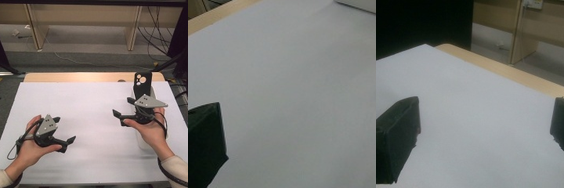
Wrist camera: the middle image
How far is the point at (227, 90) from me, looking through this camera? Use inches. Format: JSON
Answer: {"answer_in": 11.4}
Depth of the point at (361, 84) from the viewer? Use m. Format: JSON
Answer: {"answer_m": 0.261}
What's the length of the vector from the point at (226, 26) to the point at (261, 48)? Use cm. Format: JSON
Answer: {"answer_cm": 10.0}
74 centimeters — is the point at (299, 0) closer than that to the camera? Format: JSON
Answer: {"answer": true}
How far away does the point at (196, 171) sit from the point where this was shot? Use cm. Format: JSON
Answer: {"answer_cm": 7.8}
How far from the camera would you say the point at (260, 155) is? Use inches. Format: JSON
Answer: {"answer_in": 8.6}
